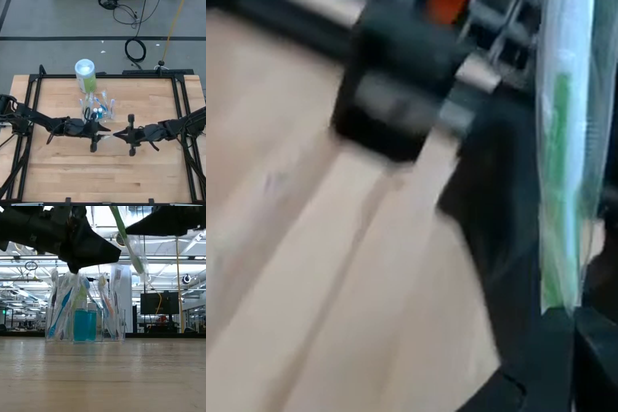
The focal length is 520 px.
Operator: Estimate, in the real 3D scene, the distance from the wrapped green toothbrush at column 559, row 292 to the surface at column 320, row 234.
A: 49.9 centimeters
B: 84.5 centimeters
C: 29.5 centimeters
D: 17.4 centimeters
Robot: C
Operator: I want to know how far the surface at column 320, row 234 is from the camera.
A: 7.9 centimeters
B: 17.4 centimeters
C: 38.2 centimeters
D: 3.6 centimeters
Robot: C
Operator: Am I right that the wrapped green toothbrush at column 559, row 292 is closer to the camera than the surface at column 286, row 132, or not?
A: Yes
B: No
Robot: A
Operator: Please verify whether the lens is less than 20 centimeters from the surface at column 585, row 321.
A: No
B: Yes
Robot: B
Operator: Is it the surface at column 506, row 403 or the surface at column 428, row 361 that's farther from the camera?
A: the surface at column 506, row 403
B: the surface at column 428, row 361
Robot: B
